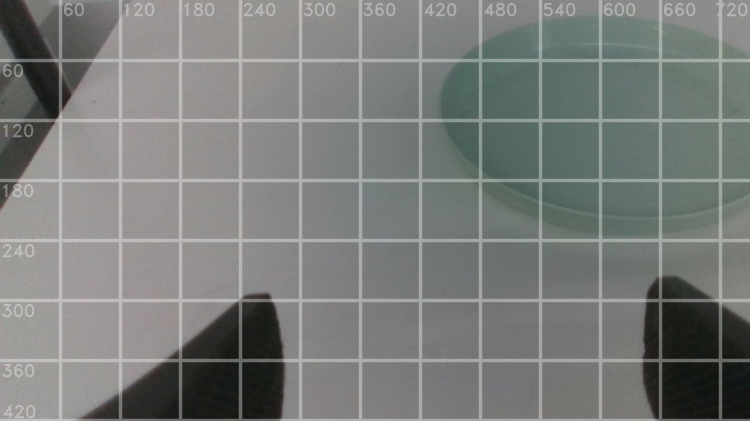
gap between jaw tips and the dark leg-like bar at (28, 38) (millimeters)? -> 384
